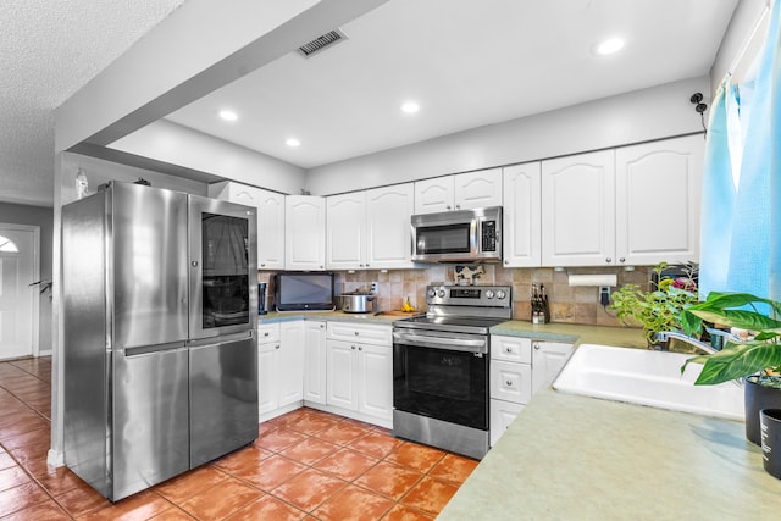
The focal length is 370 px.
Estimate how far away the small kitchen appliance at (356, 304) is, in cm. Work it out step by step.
Edges: (339, 303), (377, 303)
Actual span ≈ 35.7 cm
Apparent span = 377 − 339 = 38 px
Depth = focal length × actual span / apparent span = 370 × 35.7 / 38 = 347.6 cm
